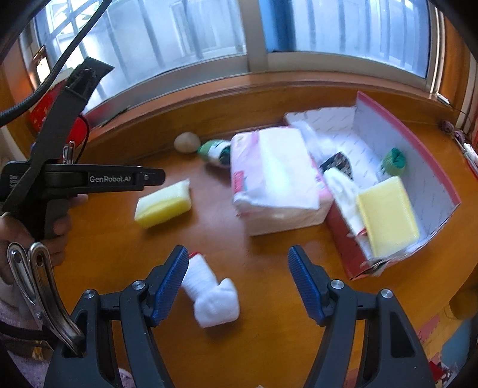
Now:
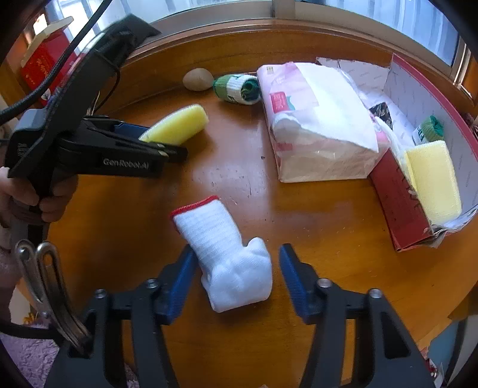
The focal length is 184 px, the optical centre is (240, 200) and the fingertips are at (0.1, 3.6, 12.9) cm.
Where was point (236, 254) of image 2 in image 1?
[210, 291]
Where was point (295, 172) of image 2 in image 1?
[258, 229]
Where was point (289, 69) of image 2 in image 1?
[253, 143]
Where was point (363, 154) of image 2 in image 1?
[308, 210]
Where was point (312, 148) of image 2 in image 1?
[264, 214]
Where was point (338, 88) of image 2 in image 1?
[292, 153]
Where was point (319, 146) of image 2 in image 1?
[269, 212]
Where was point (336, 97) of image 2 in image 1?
[287, 165]
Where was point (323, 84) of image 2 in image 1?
[280, 152]
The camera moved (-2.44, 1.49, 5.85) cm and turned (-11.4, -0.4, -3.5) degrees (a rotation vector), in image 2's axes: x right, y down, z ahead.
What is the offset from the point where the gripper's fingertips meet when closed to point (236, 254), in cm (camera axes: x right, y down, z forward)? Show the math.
In image 1: (210, 291)
Lens distortion: too large to triangulate
Depth ≈ 10.0 cm
Right of the camera = (x − centre x) × depth / focal length = (236 − 240) × 10.0 / 184 = -0.2 cm
Down from the camera = (y − centre y) × depth / focal length = (254 − 200) × 10.0 / 184 = 2.9 cm
From the fingertips = (right, down, depth) − fingertips = (-0.2, 2.9, 10.0) − (0.1, 3.6, 12.9) = (-0.3, -0.7, -2.9) cm
Is that point where the fingertips would close? maybe
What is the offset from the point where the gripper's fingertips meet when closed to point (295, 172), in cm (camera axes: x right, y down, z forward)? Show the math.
In image 1: (258, 229)
Lens distortion: small
With the camera's turn undone = (258, 229) rotated by (11.4, 0.4, 3.5) degrees = (258, 193)
Parallax in x = 258 − 295 = -37 px
Pixels from centre = 258 − 240 = 18 px
Depth = (focal length × move right − pixels from centre × move ahead) / parallax = (184 × (-2.44) − 18 × 5.85) / (-37) = (-448.96 − 105.3) / (-37) = -554.26 / (-37) = 15.0 cm
Right of the camera ≈ 4.7 cm
Down from the camera ≈ -2.4 cm
From the fingertips = (right, down, depth) − fingertips = (4.7, -2.4, 15.0) − (0.1, 3.6, 12.9) = (4.6, -6.0, 2.1) cm
Is that point where the fingertips would close? no
